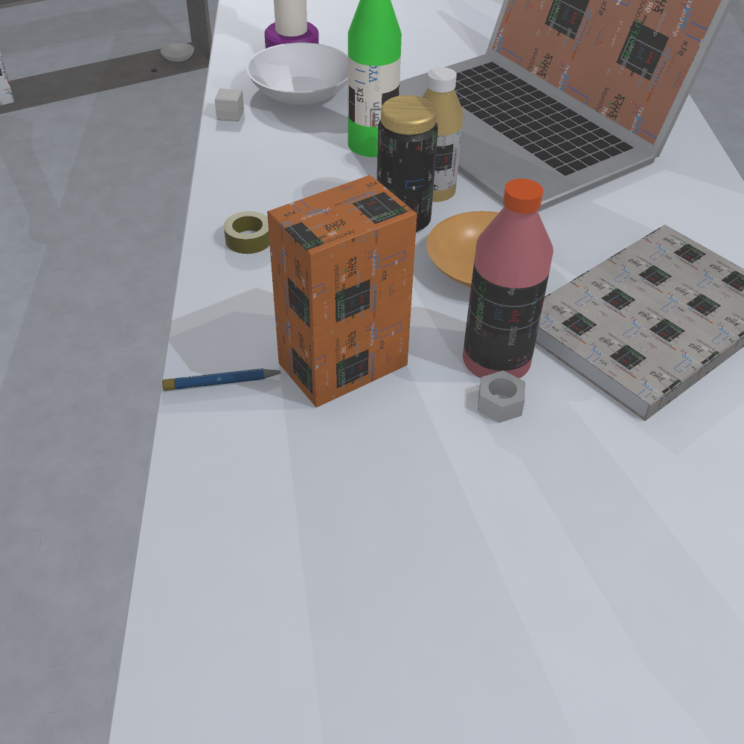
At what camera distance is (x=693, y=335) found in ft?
2.744

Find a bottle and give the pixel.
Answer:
(508, 285)

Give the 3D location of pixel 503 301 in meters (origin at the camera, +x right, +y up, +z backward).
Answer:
(0.109, 0.058, -0.751)

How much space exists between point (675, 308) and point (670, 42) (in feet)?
1.197

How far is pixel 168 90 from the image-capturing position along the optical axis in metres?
2.664

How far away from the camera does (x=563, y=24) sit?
114.7 cm

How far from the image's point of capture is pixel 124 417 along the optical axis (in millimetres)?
1745

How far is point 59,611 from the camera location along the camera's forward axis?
1447 mm

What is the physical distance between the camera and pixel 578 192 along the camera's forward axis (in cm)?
102.8

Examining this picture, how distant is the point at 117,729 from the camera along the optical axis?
587 mm

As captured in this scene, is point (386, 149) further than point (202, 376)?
Yes

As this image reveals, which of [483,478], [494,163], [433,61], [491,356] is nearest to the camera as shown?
[483,478]

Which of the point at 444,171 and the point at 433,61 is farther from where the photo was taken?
the point at 433,61

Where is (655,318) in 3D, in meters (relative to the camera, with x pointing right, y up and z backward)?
(0.267, 0.050, -0.852)

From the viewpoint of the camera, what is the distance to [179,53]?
2.800 meters

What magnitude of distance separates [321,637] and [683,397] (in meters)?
0.393

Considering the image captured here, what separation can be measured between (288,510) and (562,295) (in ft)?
1.142

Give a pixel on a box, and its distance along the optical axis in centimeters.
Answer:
[342, 286], 71.4 centimeters

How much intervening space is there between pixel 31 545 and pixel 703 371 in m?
1.170
